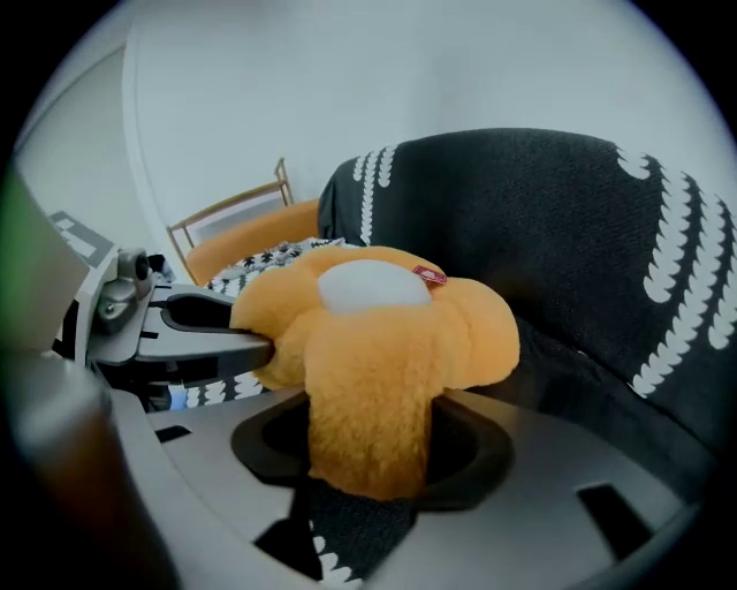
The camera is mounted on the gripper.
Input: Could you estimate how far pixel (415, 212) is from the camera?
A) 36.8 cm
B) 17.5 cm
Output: A
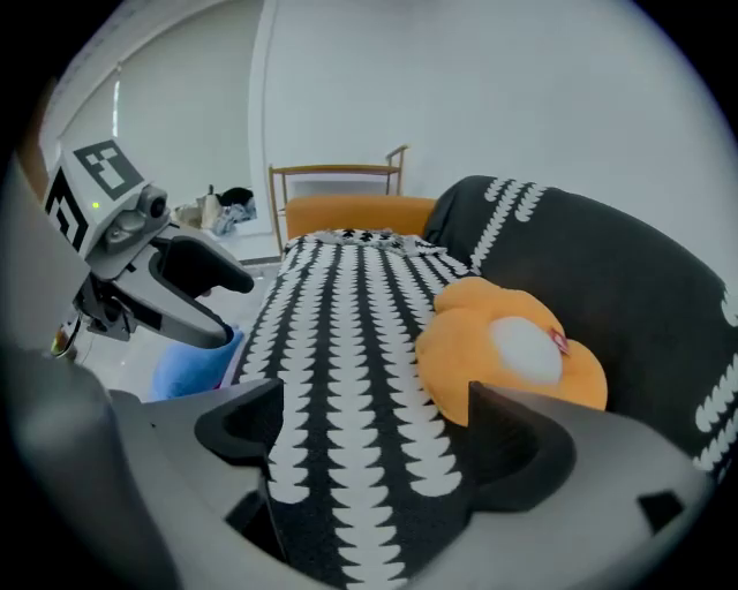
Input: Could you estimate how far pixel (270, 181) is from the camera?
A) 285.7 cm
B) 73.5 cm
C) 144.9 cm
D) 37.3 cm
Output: B
